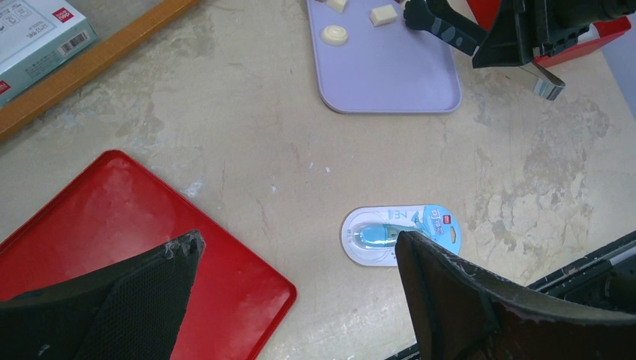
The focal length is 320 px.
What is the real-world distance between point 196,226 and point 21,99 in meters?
0.202

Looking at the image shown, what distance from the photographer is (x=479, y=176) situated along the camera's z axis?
463mm

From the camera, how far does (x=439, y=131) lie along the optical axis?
1.511ft

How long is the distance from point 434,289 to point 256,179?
283 millimetres

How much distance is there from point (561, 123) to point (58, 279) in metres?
0.719

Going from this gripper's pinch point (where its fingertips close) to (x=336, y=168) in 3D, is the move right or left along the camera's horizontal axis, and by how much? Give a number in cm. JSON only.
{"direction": "right", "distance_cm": 2.4}

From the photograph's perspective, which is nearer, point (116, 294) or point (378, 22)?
point (116, 294)

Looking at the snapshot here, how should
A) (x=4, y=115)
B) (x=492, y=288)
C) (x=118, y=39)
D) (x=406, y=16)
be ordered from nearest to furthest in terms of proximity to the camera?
(x=492, y=288)
(x=4, y=115)
(x=118, y=39)
(x=406, y=16)

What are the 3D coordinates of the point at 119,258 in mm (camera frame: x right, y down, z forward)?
(-199, 74, 313)

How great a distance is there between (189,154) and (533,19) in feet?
1.275

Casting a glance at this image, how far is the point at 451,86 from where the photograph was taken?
48.1 centimetres

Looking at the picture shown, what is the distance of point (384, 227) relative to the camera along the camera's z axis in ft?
1.247

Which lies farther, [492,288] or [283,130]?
[283,130]

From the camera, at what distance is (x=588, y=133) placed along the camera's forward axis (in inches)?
21.74

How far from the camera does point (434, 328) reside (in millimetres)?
116

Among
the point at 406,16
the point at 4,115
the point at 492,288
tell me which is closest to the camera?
the point at 492,288

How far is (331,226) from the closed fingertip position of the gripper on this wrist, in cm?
23.7

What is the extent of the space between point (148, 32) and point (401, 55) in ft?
1.085

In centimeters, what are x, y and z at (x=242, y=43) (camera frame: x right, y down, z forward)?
(-10.1, -17.5, 40.4)

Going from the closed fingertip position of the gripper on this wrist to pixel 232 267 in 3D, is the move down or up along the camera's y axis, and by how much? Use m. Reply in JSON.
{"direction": "down", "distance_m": 0.064}

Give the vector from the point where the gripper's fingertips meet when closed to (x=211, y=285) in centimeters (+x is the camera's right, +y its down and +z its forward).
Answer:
(-10.7, 8.0, 18.2)

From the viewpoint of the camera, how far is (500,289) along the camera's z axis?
8.4 centimetres

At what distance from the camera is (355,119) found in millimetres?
425

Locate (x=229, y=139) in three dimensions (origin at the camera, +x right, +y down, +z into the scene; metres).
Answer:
(-0.107, -0.050, 0.371)

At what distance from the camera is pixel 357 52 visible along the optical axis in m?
0.448

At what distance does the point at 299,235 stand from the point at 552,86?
0.330m

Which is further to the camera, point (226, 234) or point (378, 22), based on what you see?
point (378, 22)
